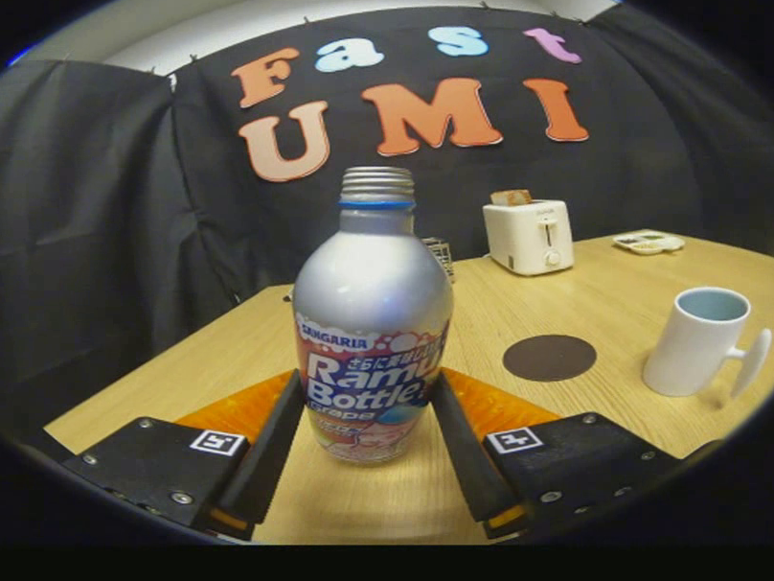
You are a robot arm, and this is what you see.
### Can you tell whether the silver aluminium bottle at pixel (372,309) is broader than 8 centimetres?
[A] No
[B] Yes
[A] No

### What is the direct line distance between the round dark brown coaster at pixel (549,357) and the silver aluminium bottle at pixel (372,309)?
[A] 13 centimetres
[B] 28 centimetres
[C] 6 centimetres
[B] 28 centimetres

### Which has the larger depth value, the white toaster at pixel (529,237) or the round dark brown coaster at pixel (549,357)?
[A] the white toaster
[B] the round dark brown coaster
[A] the white toaster

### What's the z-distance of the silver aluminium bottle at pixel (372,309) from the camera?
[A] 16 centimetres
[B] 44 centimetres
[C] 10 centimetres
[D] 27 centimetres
[C] 10 centimetres

